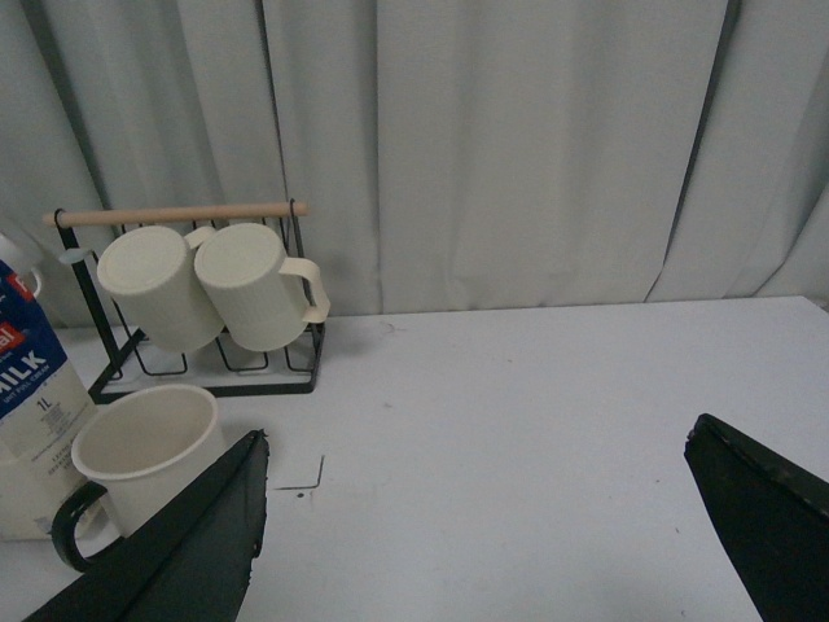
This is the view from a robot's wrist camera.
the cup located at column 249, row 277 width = 0.09 metres
